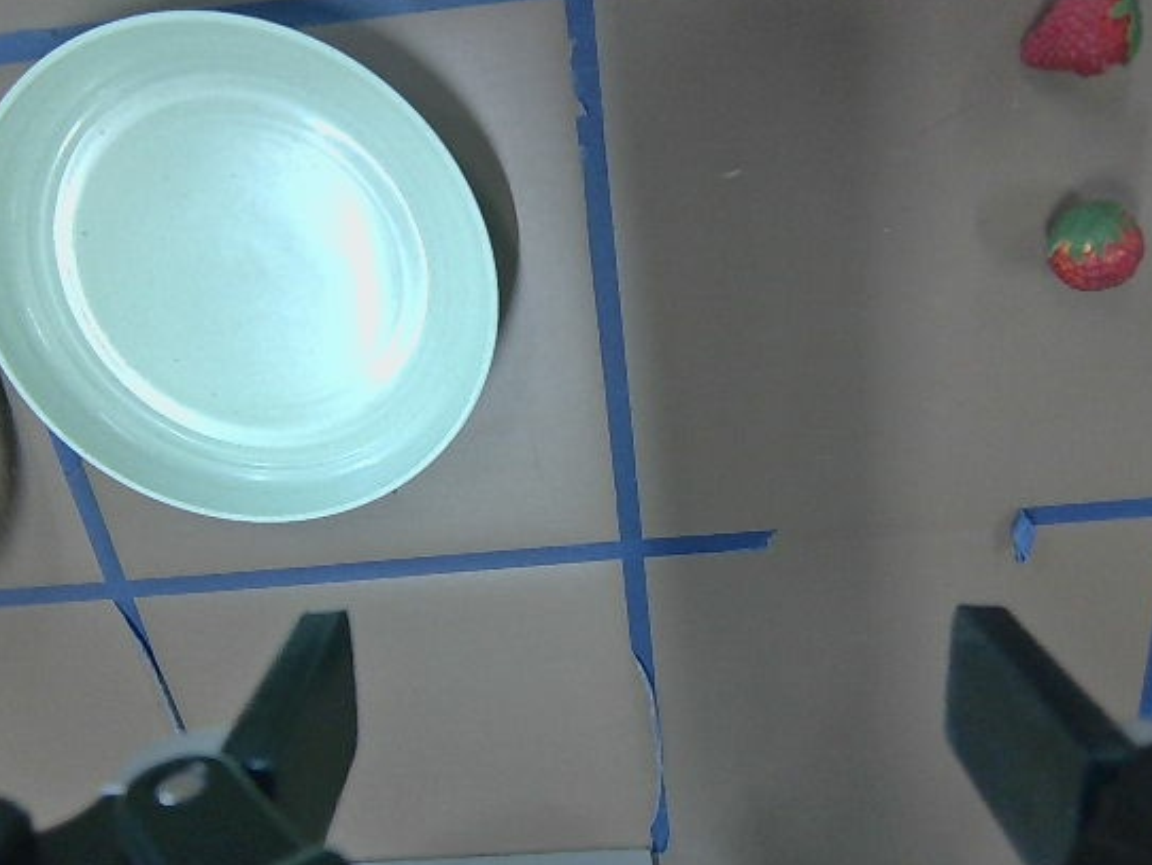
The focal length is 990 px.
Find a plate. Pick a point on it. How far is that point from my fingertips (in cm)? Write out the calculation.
Where the fingertips would meet: pixel (649, 631), depth ~ 15.9 cm
Plate: pixel (232, 266), depth ~ 38.0 cm
Forward = object depth - fingertip depth = 38.0 - 15.9 = 22.1 cm
Right of the fingertips ~ -14.3 cm
Down from the fingertips ~ -8.6 cm
Distance = sqrt(forward**2 + right**2 + down**2) = sqrt(22.1**2 + (-14.3)**2 + (-8.6)**2) = 27.7 cm
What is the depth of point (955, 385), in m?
0.400
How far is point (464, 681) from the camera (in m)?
0.474
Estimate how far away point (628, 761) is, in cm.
49.3
